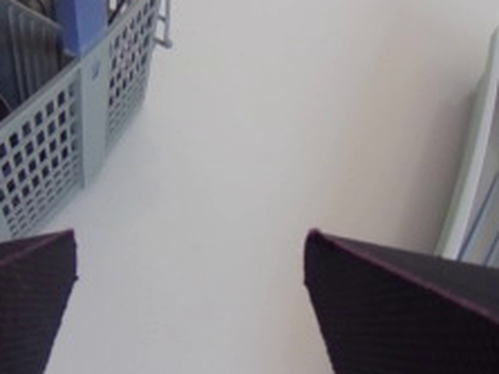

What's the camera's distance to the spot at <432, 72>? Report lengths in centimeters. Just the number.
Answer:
42.2
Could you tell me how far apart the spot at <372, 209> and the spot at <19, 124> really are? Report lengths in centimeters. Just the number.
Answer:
23.5
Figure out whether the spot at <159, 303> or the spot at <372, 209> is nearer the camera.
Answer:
spot at <159, 303>
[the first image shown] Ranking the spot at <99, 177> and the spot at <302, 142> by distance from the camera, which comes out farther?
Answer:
spot at <302, 142>
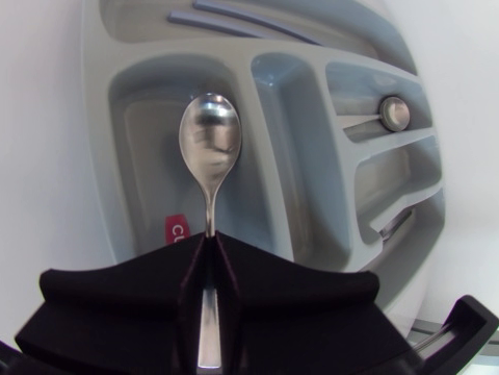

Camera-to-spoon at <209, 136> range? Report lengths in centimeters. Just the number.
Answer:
9.6
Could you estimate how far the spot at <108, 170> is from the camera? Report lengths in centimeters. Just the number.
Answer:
8.3
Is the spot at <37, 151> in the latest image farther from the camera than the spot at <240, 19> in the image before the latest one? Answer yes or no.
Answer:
no
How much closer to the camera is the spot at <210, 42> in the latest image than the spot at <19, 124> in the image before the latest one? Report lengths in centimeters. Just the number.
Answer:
8.5
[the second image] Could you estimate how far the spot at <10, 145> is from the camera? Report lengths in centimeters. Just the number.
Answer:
7.6
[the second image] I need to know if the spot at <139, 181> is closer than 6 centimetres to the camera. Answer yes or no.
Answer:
no
